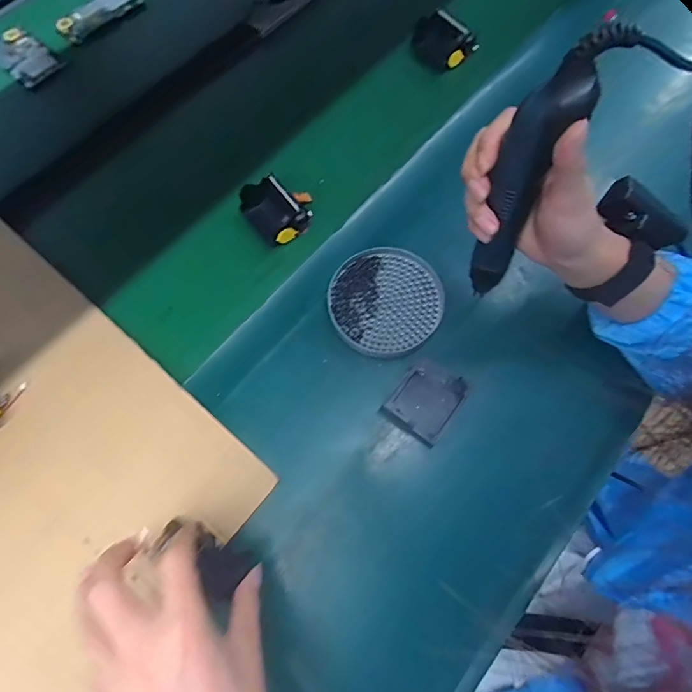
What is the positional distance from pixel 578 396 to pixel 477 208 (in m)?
0.231

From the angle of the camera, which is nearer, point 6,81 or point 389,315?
point 389,315

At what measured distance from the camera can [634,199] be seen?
13.69 inches

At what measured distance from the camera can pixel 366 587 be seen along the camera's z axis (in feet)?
1.322

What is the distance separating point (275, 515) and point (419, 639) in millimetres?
172

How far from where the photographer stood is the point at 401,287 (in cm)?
45.8

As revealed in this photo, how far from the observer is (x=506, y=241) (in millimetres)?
364

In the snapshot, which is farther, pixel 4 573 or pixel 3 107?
pixel 3 107

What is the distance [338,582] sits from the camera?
15.74 inches

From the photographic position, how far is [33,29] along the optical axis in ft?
2.128

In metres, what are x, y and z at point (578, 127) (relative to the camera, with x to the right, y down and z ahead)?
(0.128, -0.121, 0.248)

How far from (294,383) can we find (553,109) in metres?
0.302

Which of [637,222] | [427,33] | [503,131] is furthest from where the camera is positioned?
[427,33]

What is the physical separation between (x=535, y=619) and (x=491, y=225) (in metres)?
0.380

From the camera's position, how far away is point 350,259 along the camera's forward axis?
0.470 metres

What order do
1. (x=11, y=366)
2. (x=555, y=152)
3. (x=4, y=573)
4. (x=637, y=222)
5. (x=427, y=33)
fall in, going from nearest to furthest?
(x=555, y=152) < (x=637, y=222) < (x=4, y=573) < (x=11, y=366) < (x=427, y=33)

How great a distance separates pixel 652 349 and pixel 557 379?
85 millimetres

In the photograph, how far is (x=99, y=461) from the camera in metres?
0.421

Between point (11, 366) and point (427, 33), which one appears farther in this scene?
point (427, 33)

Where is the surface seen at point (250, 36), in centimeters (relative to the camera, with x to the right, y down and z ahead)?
(-13.7, -44.4, 64.2)

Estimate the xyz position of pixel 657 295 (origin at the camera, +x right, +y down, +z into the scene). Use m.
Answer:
(0.259, -0.042, 0.373)

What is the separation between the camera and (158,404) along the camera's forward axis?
436 mm

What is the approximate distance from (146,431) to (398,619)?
292mm
